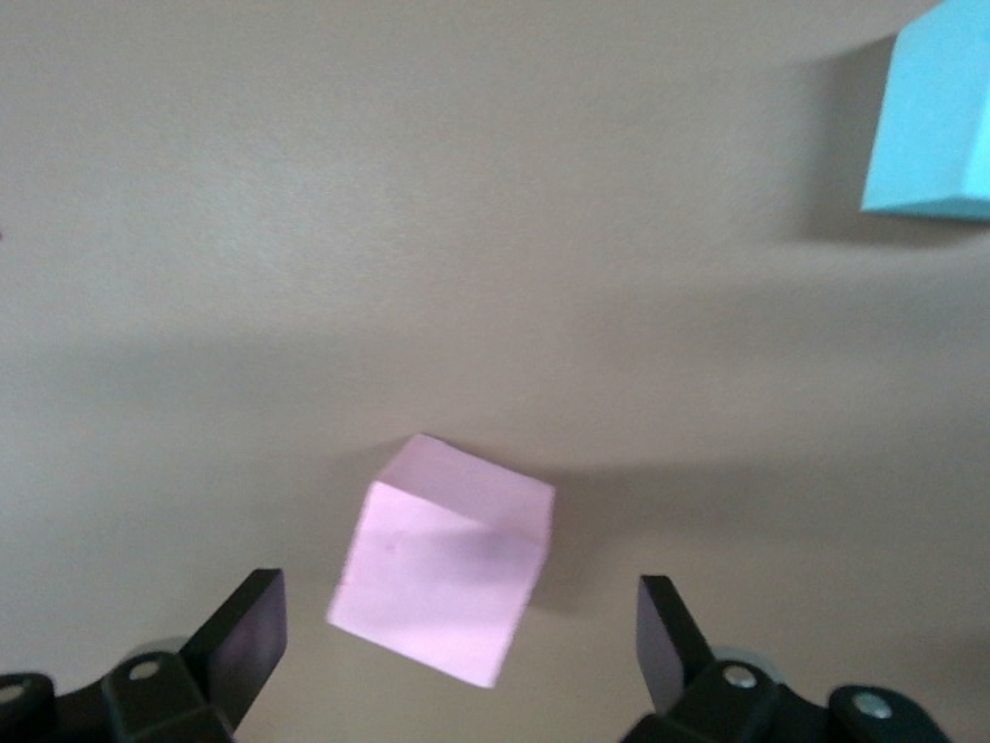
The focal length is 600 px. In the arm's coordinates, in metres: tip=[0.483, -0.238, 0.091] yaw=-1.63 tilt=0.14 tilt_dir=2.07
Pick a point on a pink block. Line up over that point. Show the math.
Pink block: pixel (446, 576)
Where the gripper would land: (482, 545)
Offset right in the image ≈ -0.013 m
Offset up in the image ≈ -0.011 m
Image right, in the arm's axes = (cos(yaw), sin(yaw)) = (cos(-1.63), sin(-1.63)) = (-0.059, -0.998)
Image up, in the arm's axes = (-sin(yaw), cos(yaw)) = (0.998, -0.059)
Move = offset right × image right + offset up × image up = -0.013 × (-0.059, -0.998) + (-0.011) × (0.998, -0.059) = (-0.010, 0.014) m
Target = tip + move = (0.483, -0.238) + (-0.010, 0.014) = (0.473, -0.224) m
Length of the move = √((-0.010)² + 0.014²) = 0.017 m
Lined up already (within 0.02 m)? 0.017 < 0.02, so yes
